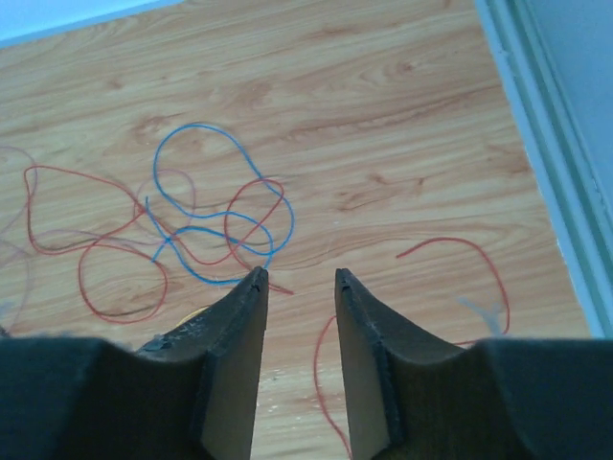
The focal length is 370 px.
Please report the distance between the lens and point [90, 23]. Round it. 44 centimetres
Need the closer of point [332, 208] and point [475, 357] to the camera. point [475, 357]
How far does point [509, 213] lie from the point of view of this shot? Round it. 34 centimetres
